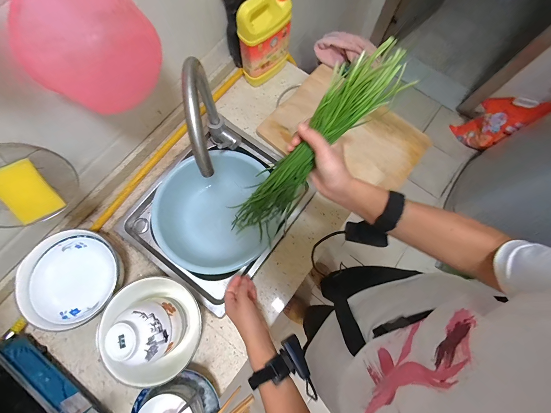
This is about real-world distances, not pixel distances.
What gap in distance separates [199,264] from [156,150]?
340mm

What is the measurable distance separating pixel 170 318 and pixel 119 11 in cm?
50.6

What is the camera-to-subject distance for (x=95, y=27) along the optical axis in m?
0.33

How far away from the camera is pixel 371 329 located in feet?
1.31

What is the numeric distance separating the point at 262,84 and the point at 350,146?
1.081 feet

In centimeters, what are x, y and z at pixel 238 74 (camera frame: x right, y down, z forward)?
(-11.1, -39.9, 77.5)

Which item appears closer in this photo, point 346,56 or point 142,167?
point 142,167

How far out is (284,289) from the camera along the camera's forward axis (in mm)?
626

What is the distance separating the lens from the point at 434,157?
158.9 cm

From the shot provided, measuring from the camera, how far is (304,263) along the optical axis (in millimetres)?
644

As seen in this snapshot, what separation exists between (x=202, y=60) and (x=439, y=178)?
1.46m

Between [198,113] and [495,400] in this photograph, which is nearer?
[495,400]

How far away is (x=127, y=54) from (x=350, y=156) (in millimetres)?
530

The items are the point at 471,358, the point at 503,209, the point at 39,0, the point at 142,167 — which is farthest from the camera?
the point at 503,209

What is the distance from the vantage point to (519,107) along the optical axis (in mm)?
1267

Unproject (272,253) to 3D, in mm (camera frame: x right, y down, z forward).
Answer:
(-6, 116, 638)

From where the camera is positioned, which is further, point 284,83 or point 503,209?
point 503,209

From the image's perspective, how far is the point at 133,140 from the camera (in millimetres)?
667

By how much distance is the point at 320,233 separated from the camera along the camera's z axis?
0.66m

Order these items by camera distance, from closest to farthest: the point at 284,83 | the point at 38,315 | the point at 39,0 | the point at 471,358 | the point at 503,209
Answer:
the point at 471,358
the point at 39,0
the point at 38,315
the point at 284,83
the point at 503,209

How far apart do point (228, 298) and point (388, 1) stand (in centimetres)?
202.0

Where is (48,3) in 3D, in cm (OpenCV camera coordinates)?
(-26.8, -24.0, 30.3)

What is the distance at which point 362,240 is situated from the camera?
1.429 ft
